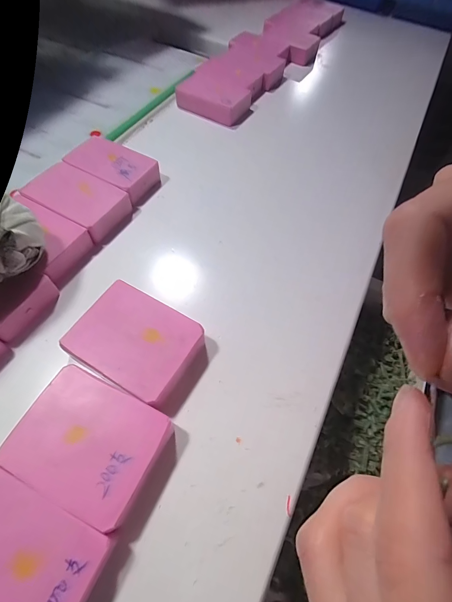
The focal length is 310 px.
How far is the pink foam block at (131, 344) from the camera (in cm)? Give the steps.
Endpoints: (83, 313), (183, 377)
Physical size ≈ 7.1 cm
Size in pixels = √((183 − 83)² + (377 − 313)²) = 119 px
Depth = focal length × physical size / size in pixels = 310 × 7.1 / 119 = 18.5 cm
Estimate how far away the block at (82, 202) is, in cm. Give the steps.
Endpoints: (42, 172), (120, 223)
Physical size ≈ 7.2 cm
Size in pixels = √((120 − 42)² + (223 − 172)²) = 93 px
Depth = focal length × physical size / size in pixels = 310 × 7.2 / 93 = 24.0 cm
